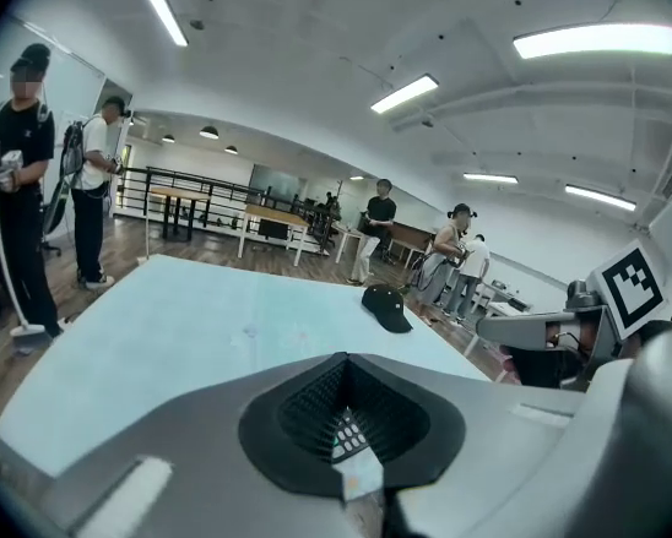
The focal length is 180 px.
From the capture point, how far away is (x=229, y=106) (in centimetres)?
240.7

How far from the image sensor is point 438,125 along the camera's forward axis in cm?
278.4

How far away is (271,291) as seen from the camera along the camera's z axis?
682mm

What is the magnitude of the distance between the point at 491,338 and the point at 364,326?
1.674 ft

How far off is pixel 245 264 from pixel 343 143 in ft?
10.055

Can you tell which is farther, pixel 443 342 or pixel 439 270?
pixel 439 270

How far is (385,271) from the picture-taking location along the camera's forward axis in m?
4.662

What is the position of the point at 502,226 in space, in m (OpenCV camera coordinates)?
(4.150, -1.059, 3.575)

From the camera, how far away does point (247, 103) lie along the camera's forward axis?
249.8 cm

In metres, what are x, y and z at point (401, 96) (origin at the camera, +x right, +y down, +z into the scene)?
(0.784, -2.140, 1.681)

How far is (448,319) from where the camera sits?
3.006m

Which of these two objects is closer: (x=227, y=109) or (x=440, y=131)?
(x=227, y=109)

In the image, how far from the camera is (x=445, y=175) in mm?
4535

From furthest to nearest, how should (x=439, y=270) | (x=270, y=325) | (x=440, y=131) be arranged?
(x=440, y=131) → (x=439, y=270) → (x=270, y=325)

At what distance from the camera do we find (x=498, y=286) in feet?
10.738

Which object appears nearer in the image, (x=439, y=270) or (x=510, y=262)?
(x=439, y=270)

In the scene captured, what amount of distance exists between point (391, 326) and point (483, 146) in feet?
14.153

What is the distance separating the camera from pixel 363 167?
3.758 meters

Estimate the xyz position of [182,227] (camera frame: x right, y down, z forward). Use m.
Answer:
(-3.008, -0.787, 3.006)

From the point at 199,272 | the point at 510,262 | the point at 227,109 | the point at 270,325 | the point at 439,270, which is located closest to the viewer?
the point at 270,325

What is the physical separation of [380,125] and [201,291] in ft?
15.205

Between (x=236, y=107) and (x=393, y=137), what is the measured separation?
11.089 ft

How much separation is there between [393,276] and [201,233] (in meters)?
4.273
